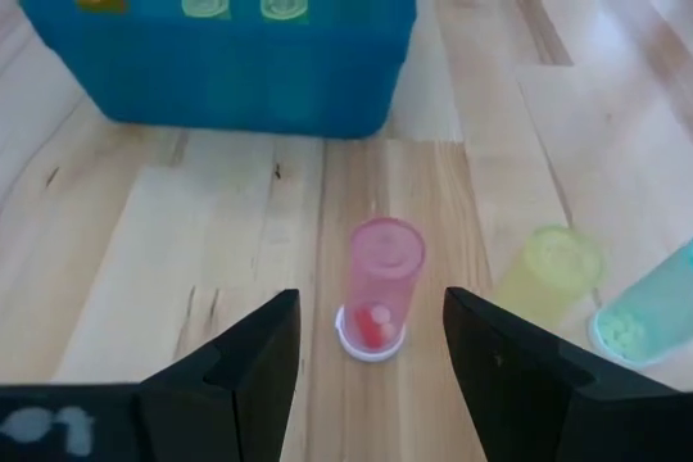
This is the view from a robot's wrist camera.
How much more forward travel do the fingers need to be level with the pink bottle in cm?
2.0 centimeters
